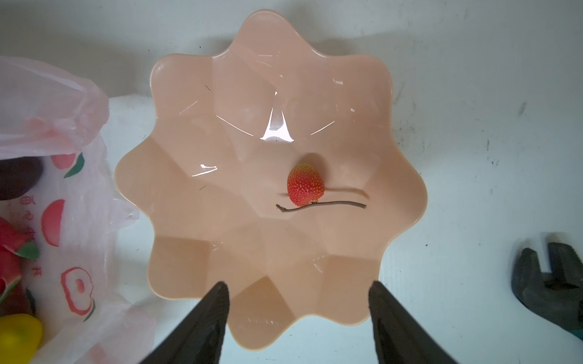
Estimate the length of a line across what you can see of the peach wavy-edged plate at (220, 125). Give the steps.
True size ≈ 23.1 cm
Edges: (227, 48), (312, 315)
Size in the image = √((312 - 227)² + (315 - 48)²) = 280 px
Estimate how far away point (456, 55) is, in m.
0.21
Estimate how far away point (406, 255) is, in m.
0.22
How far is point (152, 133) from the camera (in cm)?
19.1
